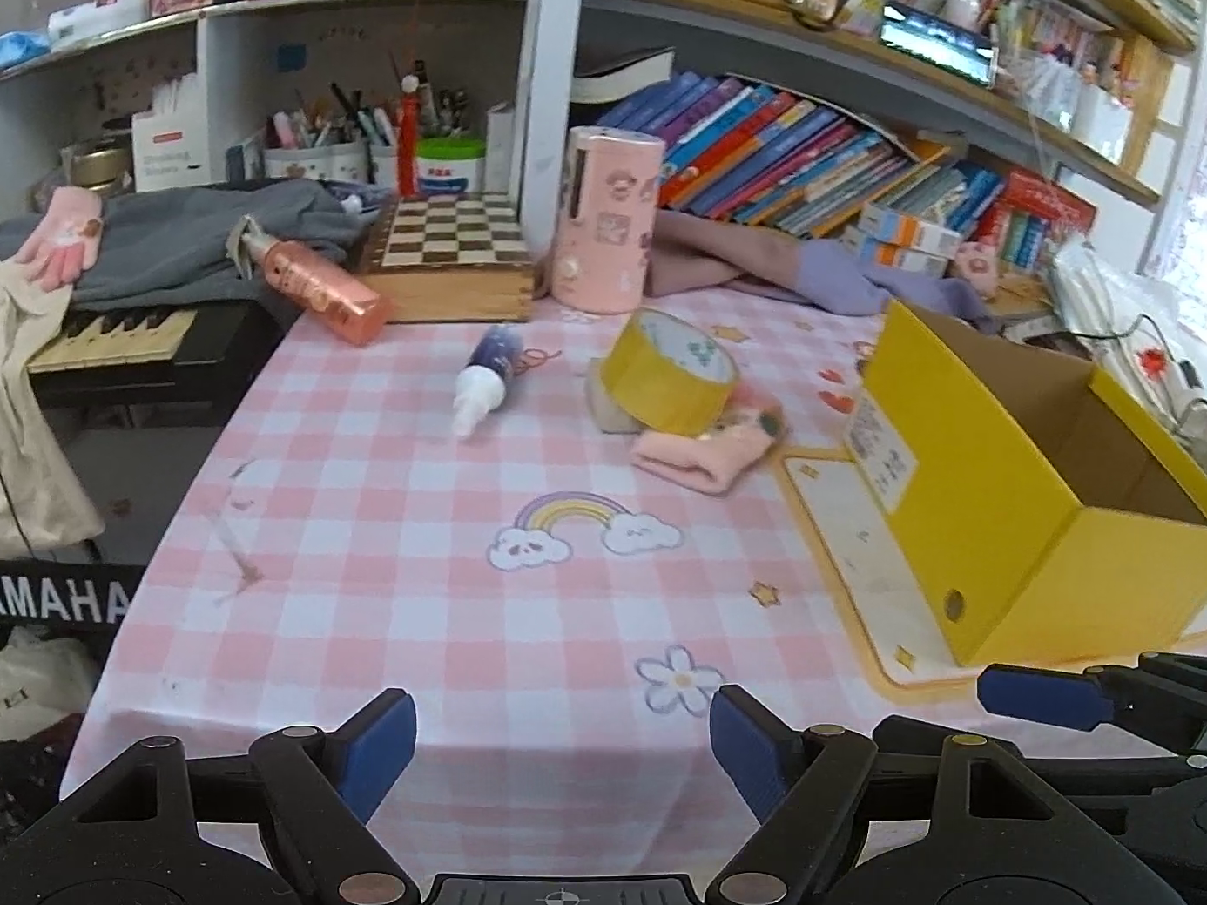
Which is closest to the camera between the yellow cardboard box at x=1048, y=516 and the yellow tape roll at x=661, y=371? The yellow cardboard box
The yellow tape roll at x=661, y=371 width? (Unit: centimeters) 7.6 cm
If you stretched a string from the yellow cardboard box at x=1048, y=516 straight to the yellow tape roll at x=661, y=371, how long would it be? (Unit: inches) 8.9 in
